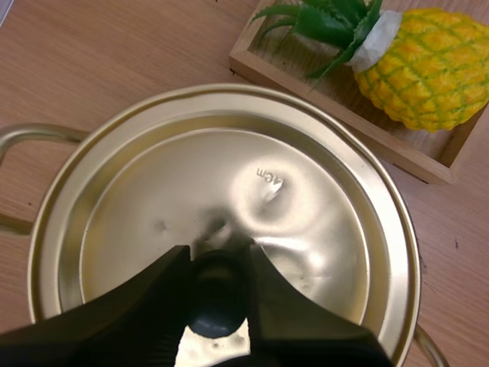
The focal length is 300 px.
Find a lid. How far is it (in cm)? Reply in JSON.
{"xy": [197, 160], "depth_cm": 13.6}
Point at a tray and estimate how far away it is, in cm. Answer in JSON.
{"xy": [433, 157], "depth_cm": 19.6}
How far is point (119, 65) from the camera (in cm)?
19.8
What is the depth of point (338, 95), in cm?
19.5
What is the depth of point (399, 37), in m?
0.14
